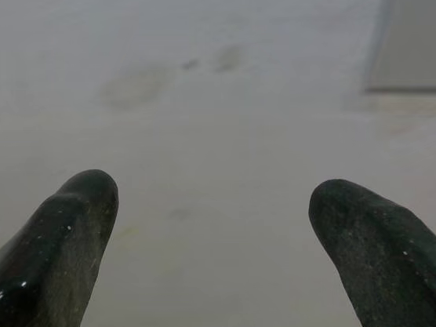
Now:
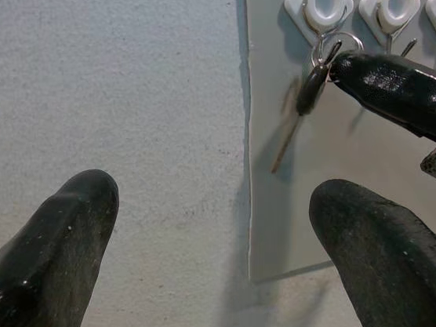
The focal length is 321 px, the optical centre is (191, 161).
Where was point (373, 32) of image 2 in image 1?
out of view
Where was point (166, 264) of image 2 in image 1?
[300, 59]
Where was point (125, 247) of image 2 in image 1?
[278, 39]
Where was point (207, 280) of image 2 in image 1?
[324, 79]
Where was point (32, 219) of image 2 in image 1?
on the gripper
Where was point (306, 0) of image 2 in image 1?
out of view
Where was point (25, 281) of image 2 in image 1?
on the gripper
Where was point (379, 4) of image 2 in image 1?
out of view
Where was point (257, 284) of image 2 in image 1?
[358, 93]
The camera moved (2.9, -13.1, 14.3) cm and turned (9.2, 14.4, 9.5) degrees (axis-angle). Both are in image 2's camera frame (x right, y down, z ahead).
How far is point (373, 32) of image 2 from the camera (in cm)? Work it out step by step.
Match in image 1: out of view, so can't triangulate
Depth by eye ≈ 21.9 cm
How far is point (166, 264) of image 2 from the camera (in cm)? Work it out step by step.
Match in image 1: (300, 59)
Lens distortion: small
Corrected for the turn = (300, 59) rotated by (-9.2, -14.4, -9.5) degrees = (201, 108)
Disparity in y = 108 − 264 = -156 px
Pixels from centre = 108 − 161 = -53 px
Depth = (focal length × move down − pixels from centre × move ahead) ÷ disparity = (321 × (-13.1) − (-53) × 14.3) ÷ (-156) = (-4205.1 − (-757.9)) ÷ (-156) = -3447.2 ÷ (-156) = 22.1 cm
